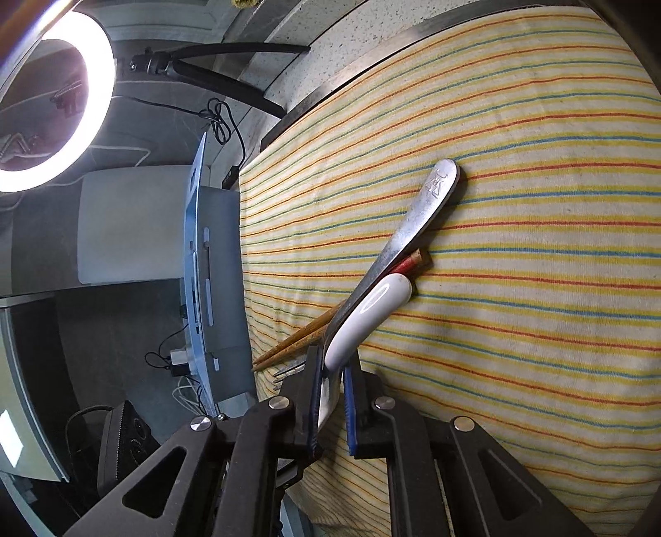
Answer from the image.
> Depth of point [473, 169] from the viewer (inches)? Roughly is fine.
About 3 inches
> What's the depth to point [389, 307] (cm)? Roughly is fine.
About 9 centimeters
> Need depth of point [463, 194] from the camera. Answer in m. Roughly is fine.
About 0.08 meters
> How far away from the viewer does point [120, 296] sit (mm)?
About 637 millimeters
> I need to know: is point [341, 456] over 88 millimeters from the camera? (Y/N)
Y
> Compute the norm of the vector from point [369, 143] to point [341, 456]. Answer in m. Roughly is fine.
About 0.20 meters
